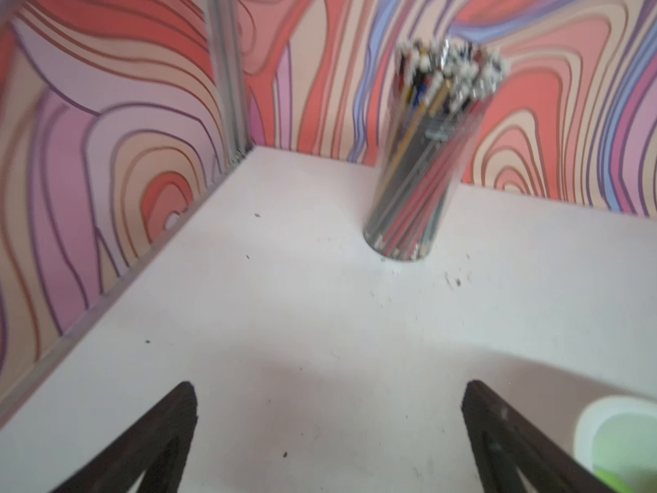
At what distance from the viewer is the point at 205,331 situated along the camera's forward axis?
235 mm

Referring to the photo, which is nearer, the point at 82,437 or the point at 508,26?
the point at 82,437

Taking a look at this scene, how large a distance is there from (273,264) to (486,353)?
0.212 meters

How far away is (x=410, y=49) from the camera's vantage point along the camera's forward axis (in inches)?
8.21

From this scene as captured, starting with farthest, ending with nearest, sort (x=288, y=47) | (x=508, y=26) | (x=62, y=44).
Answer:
(x=288, y=47), (x=508, y=26), (x=62, y=44)

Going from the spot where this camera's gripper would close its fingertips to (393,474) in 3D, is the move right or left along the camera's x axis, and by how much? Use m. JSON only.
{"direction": "right", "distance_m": 0.041}

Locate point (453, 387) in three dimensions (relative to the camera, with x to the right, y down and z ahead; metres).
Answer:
(0.098, 0.103, 0.216)

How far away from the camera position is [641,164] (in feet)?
1.318

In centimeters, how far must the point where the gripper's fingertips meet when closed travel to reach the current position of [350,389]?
12.7

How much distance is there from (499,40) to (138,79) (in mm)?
436

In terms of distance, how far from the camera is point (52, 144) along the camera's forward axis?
21.6 cm

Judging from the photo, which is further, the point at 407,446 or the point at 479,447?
the point at 407,446

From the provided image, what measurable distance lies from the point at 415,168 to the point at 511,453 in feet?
0.693

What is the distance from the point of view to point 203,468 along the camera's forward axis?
0.172 m

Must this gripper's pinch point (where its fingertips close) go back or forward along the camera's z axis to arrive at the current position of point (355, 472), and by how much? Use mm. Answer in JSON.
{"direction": "forward", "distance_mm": 80}

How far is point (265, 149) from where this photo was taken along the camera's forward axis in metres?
0.465

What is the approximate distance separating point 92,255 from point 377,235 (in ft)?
0.937

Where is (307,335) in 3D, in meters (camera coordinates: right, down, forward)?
(-0.018, 0.071, 0.238)

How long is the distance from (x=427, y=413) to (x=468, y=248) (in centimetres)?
19.3

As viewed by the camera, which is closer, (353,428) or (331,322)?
(353,428)

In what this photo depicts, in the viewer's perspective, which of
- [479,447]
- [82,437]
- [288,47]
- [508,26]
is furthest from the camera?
[288,47]

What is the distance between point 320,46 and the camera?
1.325ft

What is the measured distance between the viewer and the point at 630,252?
34.1cm

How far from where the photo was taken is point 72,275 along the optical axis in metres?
0.249

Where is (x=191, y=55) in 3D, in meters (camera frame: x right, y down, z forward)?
(-0.180, -0.236, 0.359)

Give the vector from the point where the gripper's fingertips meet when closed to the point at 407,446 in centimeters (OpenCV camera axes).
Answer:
(5.3, 7.7, 9.1)

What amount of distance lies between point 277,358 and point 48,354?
0.202 m
